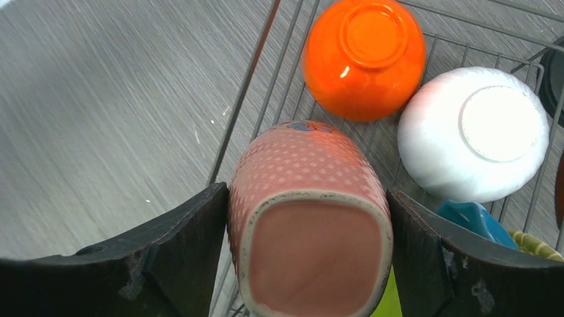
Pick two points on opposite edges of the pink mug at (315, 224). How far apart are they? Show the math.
Physical size ≈ 5.7 cm
Edges: (229, 233), (389, 218)
Size in the image = √((389 - 229)² + (233 - 218)²) = 161 px
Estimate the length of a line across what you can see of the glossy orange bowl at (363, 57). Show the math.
Physical size ≈ 9.8 cm
Edges: (306, 43), (422, 71)
Size in the image = √((422 - 306)² + (71 - 43)²) = 119 px
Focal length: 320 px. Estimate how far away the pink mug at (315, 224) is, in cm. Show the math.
Distance = focal length × physical size / size in the image = 320 × 5.7 / 161 = 11.3 cm
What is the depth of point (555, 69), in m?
0.301
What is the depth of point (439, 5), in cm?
32.4
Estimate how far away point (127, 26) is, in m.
0.332
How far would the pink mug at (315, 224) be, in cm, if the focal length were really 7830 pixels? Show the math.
Distance = focal length × physical size / size in the image = 7830 × 5.7 / 161 = 277.2 cm
